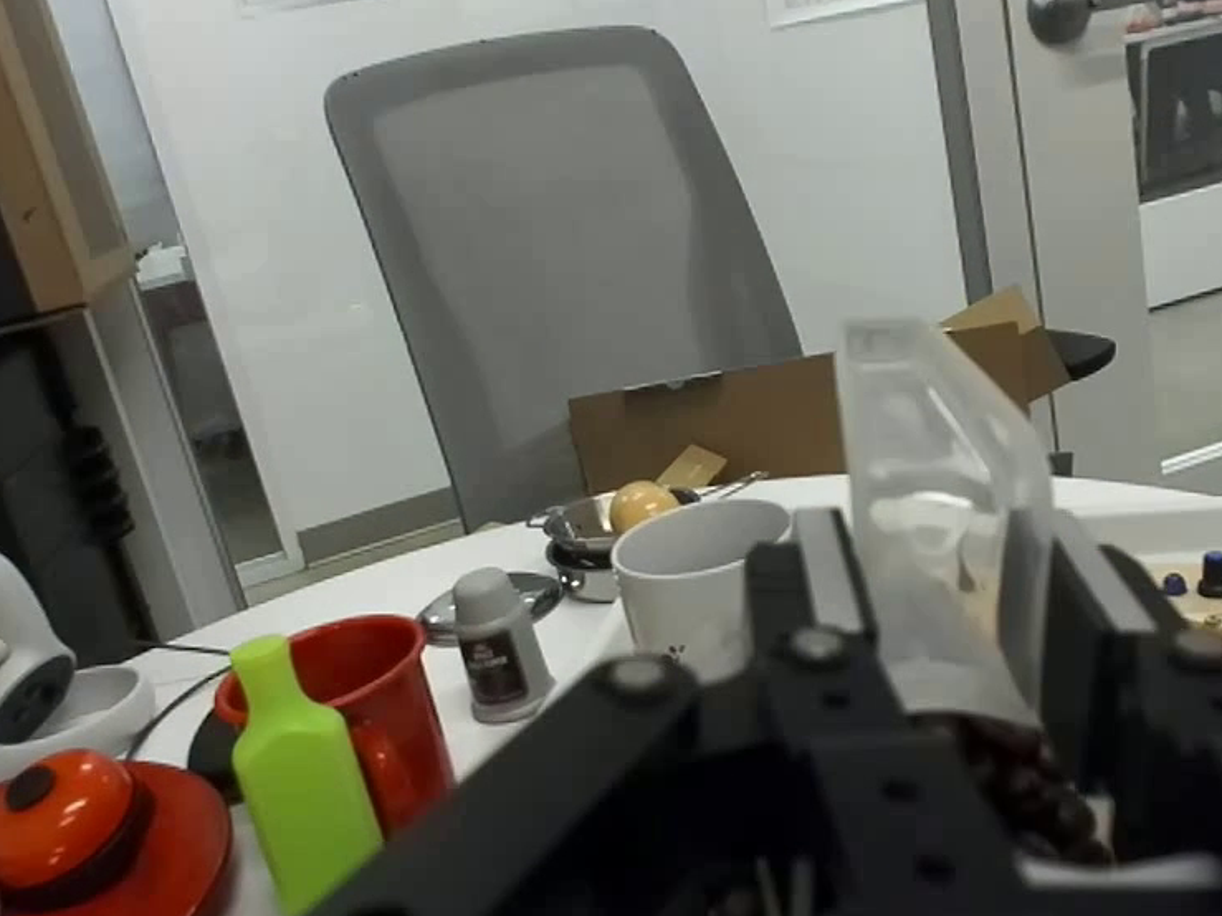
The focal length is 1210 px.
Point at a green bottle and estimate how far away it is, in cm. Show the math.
Location: (296, 761)
Edge pixels: (242, 789), (355, 752)
Size in pixels = √((355 − 242)² + (789 − 752)²) = 119 px
True size ≈ 4.2 cm
Distance from the camera = focal length × true size / size in pixels = 1210 × 4.2 / 119 = 42.7 cm
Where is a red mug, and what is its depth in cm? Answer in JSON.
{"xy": [354, 653], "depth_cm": 56.0}
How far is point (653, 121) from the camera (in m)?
1.247
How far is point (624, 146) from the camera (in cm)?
122.8
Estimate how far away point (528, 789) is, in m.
0.104
